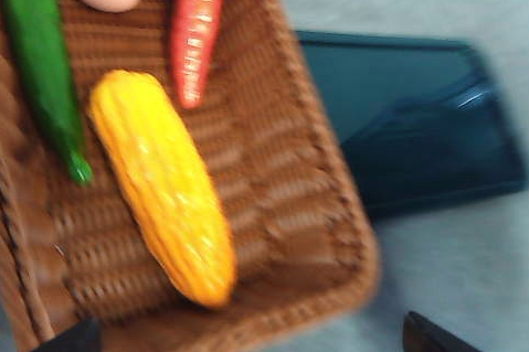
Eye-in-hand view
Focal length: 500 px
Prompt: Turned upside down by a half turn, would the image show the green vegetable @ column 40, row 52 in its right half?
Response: yes

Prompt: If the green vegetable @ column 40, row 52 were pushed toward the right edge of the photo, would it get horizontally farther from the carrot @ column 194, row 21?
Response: no

